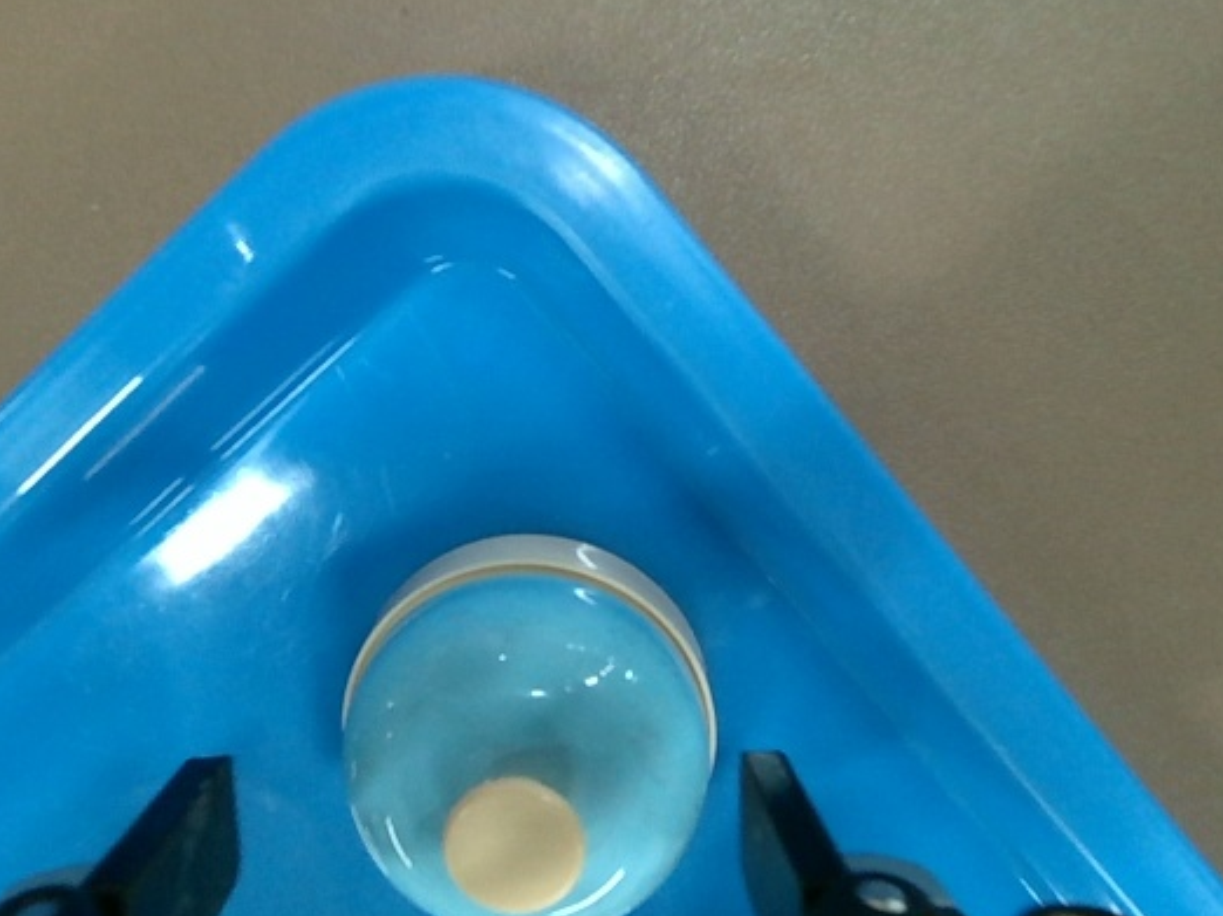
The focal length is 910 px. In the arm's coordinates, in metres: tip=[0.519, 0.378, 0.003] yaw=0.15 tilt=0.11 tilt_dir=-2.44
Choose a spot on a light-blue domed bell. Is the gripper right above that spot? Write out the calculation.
Light-blue domed bell: at (530, 734)
Where the gripper would land: (486, 774)
Error right in the image ≈ 0.011 m
Error up in the image ≈ 0.025 m
Image right, in the arm's axes = (cos(yaw), sin(yaw)) = (cos(0.15), sin(0.15)) = (0.989, 0.149)
Image up, in the arm's axes = (-sin(yaw), cos(yaw)) = (-0.149, 0.989)
Move = error right × image right + error up × image up = 0.011 × (0.989, 0.149) + 0.025 × (-0.149, 0.989) = (0.007, 0.026) m
Goal = tip + move = (0.519, 0.378) + (0.007, 0.026) = (0.526, 0.404) m
Length of the move = √(0.007² + 0.026²) = 0.027 m
Lined up (within 0.02 m)? 0.027 ≥ 0.02, so no
